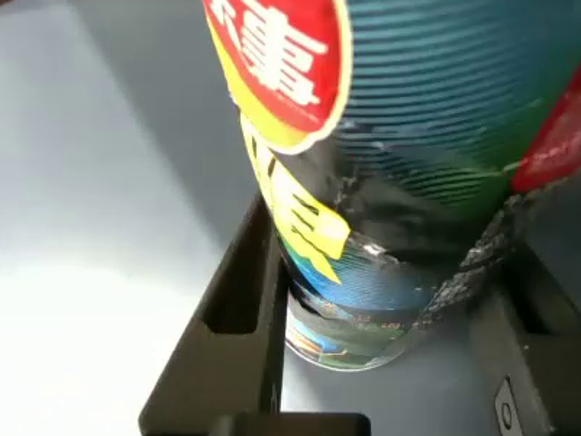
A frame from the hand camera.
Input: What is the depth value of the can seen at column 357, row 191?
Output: ~5.8 cm
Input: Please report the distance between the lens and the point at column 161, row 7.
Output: ~30.9 cm
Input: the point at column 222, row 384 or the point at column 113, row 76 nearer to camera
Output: The point at column 222, row 384
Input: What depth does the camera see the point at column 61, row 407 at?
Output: ~21.6 cm
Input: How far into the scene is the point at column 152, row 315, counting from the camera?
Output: ~22.7 cm
